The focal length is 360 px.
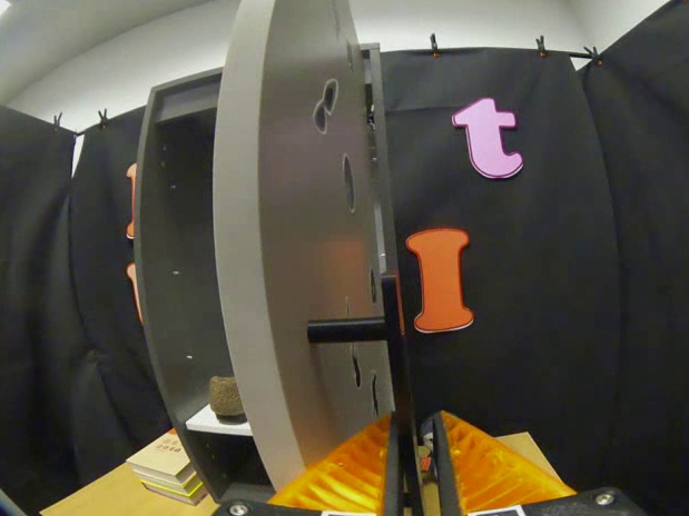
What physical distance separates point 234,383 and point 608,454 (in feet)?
3.875

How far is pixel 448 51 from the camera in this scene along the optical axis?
0.955 metres

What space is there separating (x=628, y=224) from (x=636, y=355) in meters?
0.445

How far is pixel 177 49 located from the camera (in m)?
1.088

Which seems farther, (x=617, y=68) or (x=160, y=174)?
(x=617, y=68)

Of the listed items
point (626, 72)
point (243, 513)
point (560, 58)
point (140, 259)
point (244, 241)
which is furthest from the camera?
point (560, 58)

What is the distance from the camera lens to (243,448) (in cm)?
63.3

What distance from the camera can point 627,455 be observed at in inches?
28.34

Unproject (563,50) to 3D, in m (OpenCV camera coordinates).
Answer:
(0.763, -0.908, 0.961)

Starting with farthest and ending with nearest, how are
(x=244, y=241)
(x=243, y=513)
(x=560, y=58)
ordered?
(x=560, y=58), (x=244, y=241), (x=243, y=513)

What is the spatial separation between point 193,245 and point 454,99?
845 millimetres

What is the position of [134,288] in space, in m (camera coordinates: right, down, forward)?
(-0.667, 0.103, 1.008)

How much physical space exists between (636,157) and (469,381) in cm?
88.8

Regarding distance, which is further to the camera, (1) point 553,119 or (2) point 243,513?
(1) point 553,119

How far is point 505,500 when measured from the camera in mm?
65

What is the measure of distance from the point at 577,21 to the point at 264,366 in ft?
5.501

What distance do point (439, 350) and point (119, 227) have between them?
1.055m

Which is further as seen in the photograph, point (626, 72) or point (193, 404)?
point (626, 72)

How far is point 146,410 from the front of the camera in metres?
0.981

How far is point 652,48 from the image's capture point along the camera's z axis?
577 mm

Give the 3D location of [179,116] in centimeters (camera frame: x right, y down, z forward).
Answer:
(-28.0, -26.2, 51.5)

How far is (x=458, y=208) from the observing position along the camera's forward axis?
940 millimetres

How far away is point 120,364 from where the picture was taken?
98.7 cm
